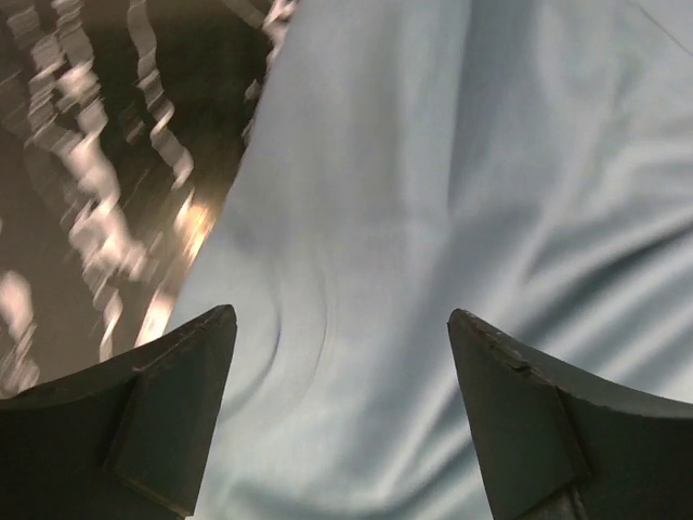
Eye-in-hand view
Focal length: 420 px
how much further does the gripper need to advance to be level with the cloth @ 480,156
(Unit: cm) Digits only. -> 8.2
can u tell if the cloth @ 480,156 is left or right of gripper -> right
